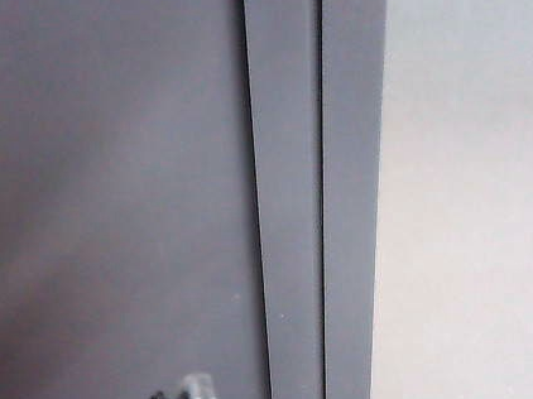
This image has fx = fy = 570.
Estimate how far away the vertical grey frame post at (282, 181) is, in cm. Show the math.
Actual span: about 2.8 cm
Edges: (255, 182), (319, 181)
Apparent span = sqrt((319 - 255)^2 + (182 - 181)^2) = 64 px
Distance = focal length * actual span / apparent span = 570 * 2.8 / 64 = 24.9 cm
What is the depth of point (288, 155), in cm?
24.8
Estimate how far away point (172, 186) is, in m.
0.270
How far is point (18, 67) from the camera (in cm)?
24.7
